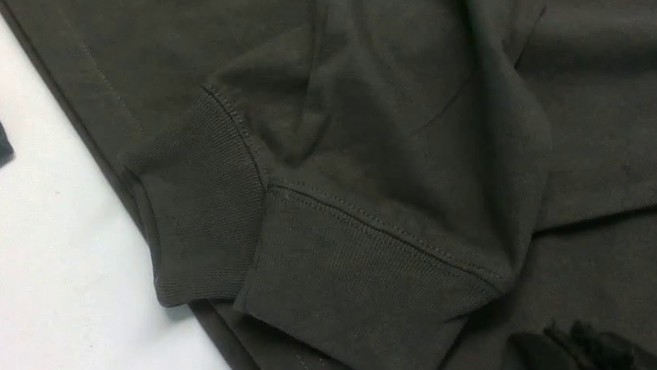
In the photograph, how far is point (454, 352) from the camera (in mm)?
265

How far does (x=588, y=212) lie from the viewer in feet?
0.90

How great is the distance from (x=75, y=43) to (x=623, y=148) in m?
0.26

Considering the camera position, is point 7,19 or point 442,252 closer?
point 442,252

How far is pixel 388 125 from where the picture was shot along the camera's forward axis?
0.30 meters

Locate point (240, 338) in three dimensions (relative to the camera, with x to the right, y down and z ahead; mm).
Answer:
(-35, 61, 278)

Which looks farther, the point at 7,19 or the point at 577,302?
the point at 7,19

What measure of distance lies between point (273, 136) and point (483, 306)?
0.384 feet

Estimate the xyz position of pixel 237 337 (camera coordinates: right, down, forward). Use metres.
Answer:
(-0.037, 0.062, 0.284)

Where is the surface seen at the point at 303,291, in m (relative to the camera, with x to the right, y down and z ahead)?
(-0.010, 0.041, 0.272)

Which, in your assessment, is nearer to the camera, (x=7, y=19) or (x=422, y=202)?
(x=422, y=202)

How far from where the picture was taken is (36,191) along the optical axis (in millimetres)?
329

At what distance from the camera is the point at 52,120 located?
343 millimetres

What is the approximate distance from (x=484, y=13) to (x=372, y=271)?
0.12 m

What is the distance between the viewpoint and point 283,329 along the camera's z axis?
26.7 cm

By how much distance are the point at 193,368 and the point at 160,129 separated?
0.365ft

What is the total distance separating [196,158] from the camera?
12.31 inches

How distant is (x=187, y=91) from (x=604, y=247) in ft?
0.63

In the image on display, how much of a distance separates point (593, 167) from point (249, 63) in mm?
153

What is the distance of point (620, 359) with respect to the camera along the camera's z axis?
0.11 metres

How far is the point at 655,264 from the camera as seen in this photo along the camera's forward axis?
0.27 metres
